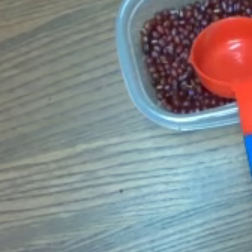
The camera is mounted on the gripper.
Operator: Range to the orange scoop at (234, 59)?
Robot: 0.37 m
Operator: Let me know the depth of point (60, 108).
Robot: 0.43 m
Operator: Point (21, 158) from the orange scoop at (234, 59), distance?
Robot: 0.20 m
